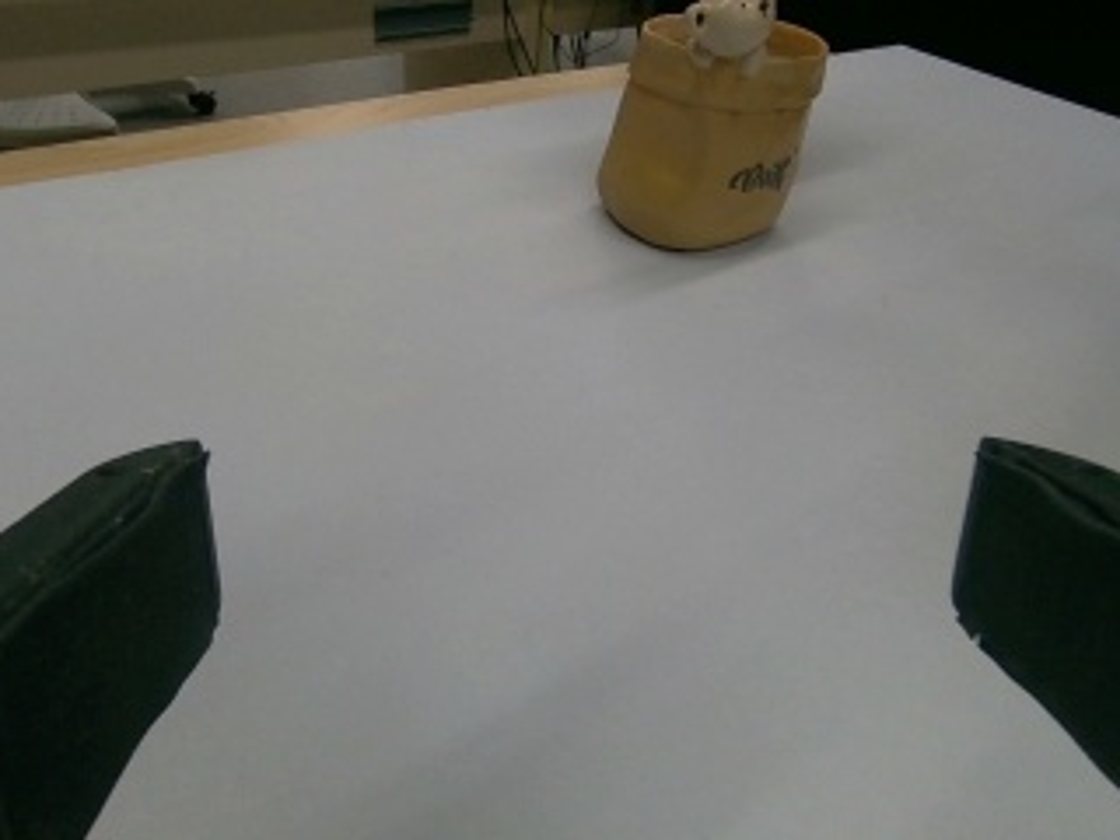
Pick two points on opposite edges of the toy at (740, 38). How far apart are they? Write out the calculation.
Actual size ≈ 2.7 cm
Edge pixels: (691, 38), (768, 38)
Size in the image = 768 − 691 = 77 px
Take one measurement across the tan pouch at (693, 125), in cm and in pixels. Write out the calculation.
Actual size ≈ 7.4 cm
Edge pixels: (622, 105), (797, 156)
Size in the image = √((797 − 622)² + (156 − 105)²) = 182 px
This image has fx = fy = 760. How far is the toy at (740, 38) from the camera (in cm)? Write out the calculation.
Distance from the camera = focal length × actual size ÷ size in the image = 760 × 2.7 ÷ 77 = 26.6 cm
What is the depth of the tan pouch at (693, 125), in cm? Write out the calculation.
Distance from the camera = focal length × actual size ÷ size in the image = 760 × 7.4 ÷ 182 = 30.9 cm
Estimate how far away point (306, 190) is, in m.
0.35
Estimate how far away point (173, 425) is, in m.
0.22
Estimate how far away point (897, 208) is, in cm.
37.5
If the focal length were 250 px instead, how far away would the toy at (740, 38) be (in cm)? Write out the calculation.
Distance from the camera = focal length × actual size ÷ size in the image = 250 × 2.7 ÷ 77 = 8.8 cm
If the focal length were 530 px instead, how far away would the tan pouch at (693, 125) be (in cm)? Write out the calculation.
Distance from the camera = focal length × actual size ÷ size in the image = 530 × 7.4 ÷ 182 = 21.5 cm
